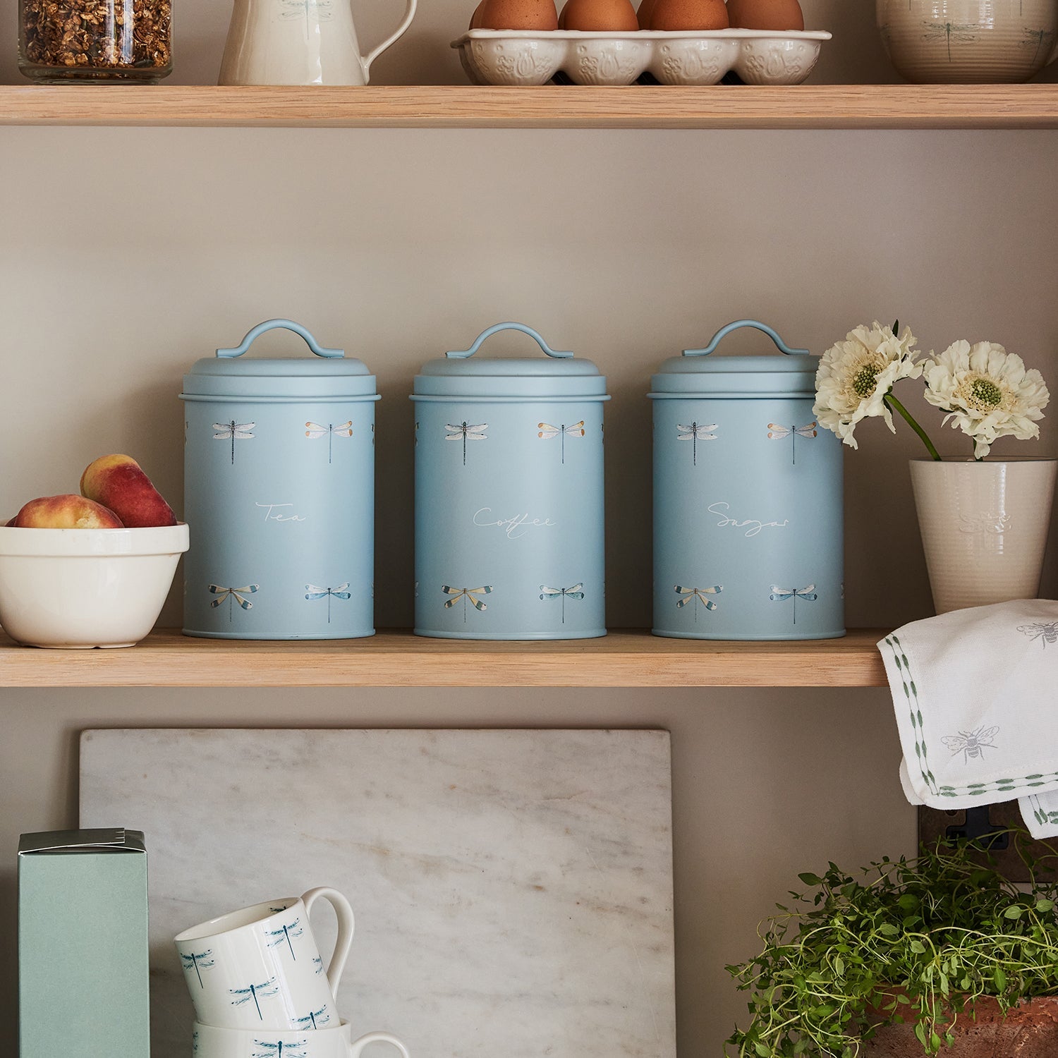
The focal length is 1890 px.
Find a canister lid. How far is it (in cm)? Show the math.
Pixel: (509, 374)
Endpoints: (418, 374), (604, 378)
Span in pixels = √((604 − 418)² + (378 − 374)²) = 186 px
True span ≈ 11.3 cm
Depth = focal length × true span / span in pixels = 1890 × 11.3 / 186 = 114.8 cm
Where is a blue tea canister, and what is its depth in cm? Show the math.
Pixel: (278, 494)
Endpoints: (278, 319), (281, 637)
Span in pixels = √((281 − 278)² + (637 − 319)²) = 318 px
True span ≈ 19.2 cm
Depth = focal length × true span / span in pixels = 1890 × 19.2 / 318 = 114.1 cm
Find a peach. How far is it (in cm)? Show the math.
Pixel: (65, 514)
Endpoints: (16, 514), (120, 518)
Span in pixels = √((120 − 16)² + (518 − 514)²) = 104 px
True span ≈ 5.9 cm
Depth = focal length × true span / span in pixels = 1890 × 5.9 / 104 = 107.2 cm
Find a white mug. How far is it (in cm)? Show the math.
Pixel: (264, 965)
Endpoints: (186, 980), (351, 941)
Span in pixels = √((351 − 186)² + (980 − 941)²) = 170 px
True span ≈ 9.9 cm
Depth = focal length × true span / span in pixels = 1890 × 9.9 / 170 = 110.1 cm
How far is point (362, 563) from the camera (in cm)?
116.5
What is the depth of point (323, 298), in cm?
124.1
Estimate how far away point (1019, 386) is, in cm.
111.6
